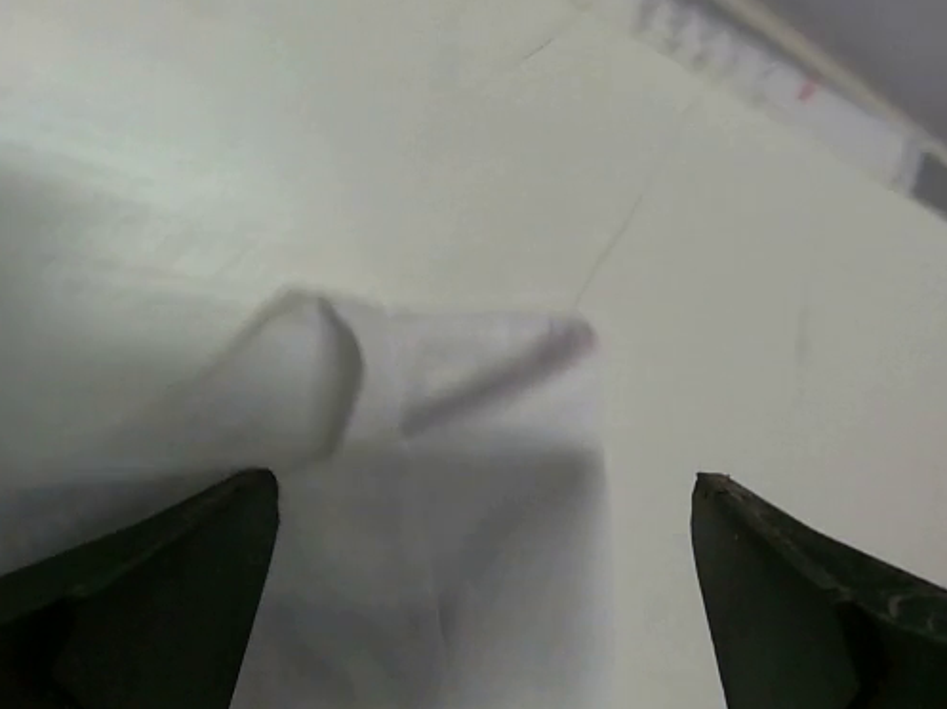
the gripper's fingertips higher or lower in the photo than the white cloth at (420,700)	higher
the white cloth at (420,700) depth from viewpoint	7 inches
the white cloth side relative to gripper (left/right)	left
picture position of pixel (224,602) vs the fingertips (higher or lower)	lower
